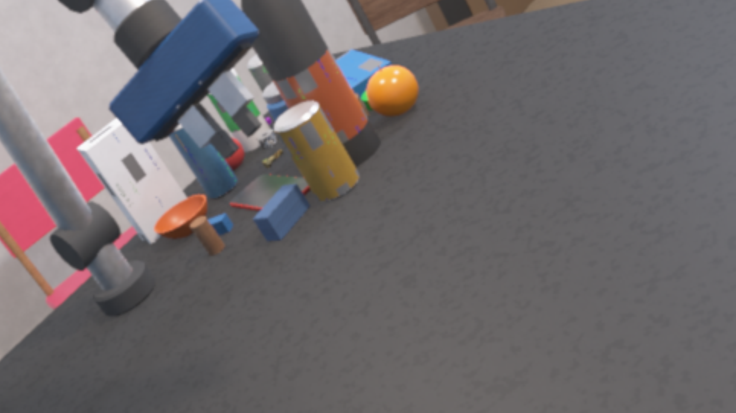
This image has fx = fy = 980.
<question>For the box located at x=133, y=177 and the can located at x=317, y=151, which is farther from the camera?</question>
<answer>the box</answer>
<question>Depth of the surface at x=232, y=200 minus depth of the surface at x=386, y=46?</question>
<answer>roughly -0.27 m</answer>
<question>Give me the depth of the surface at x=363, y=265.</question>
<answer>roughly 1.11 m</answer>
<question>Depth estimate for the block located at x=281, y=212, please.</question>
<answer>roughly 1.28 m</answer>
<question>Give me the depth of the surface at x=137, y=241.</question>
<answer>roughly 1.54 m</answer>
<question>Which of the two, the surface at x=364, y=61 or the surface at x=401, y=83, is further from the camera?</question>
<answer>the surface at x=364, y=61</answer>
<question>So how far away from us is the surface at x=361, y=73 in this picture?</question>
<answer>roughly 1.58 m</answer>
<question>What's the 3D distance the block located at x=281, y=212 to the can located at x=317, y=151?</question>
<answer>roughly 0.09 m</answer>
